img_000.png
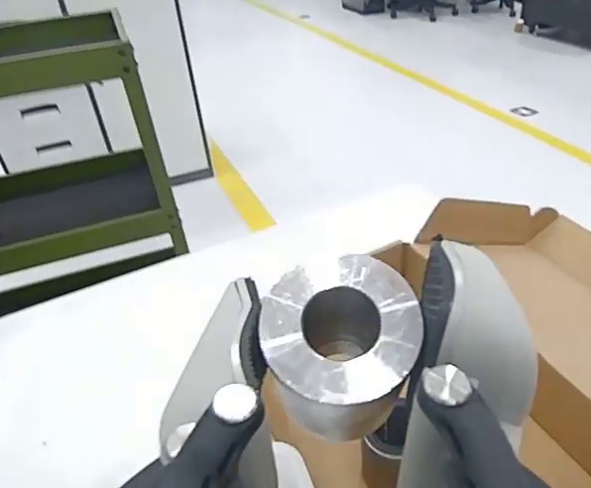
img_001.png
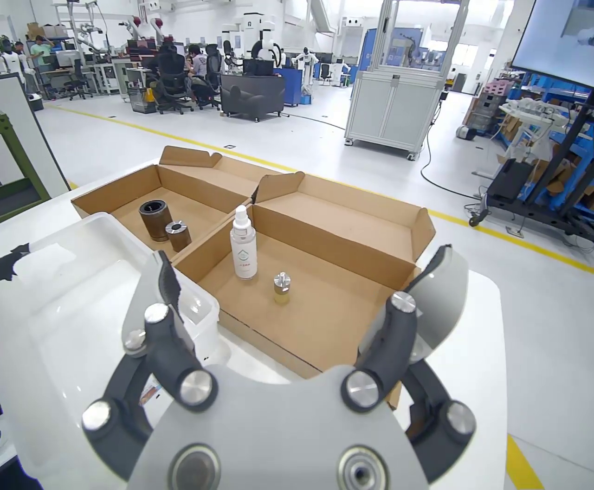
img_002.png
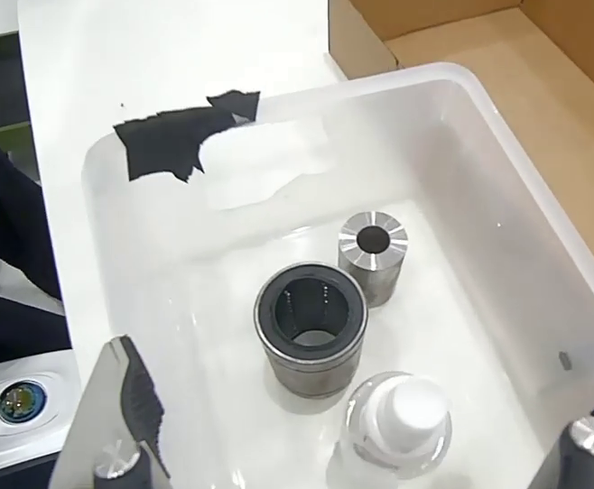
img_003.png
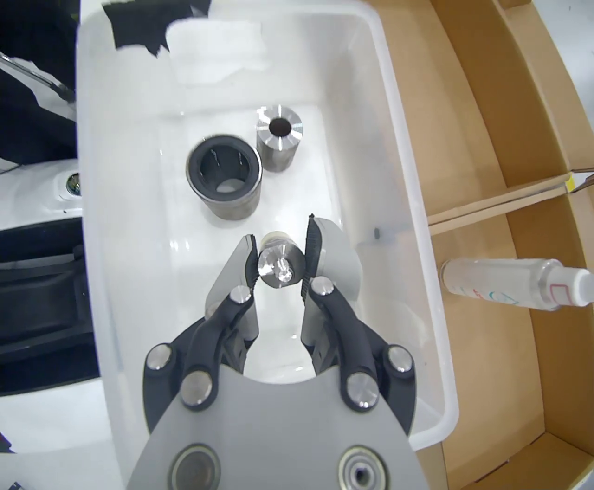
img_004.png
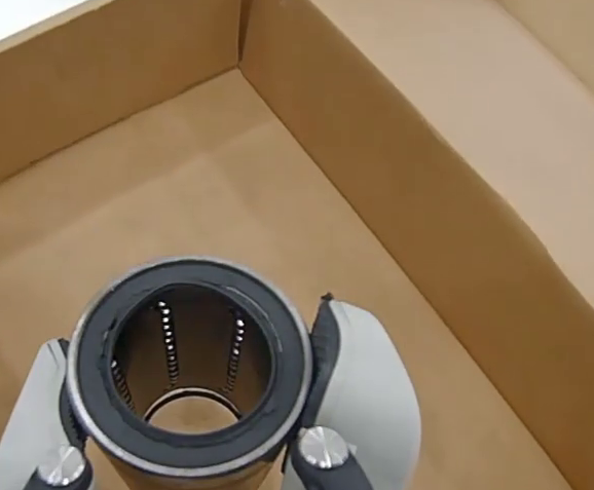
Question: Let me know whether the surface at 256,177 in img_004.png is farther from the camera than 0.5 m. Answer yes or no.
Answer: No.

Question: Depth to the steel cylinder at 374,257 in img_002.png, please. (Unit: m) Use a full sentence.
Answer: The steel cylinder at 374,257 in img_002.png is at a depth of 0.23 m.

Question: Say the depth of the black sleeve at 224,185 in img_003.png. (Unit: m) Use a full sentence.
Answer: The camera is separated from the black sleeve at 224,185 in img_003.png by 0.22 m.

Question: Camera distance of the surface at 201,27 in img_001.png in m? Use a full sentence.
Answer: The depth of the surface at 201,27 in img_001.png is 5.02 m.

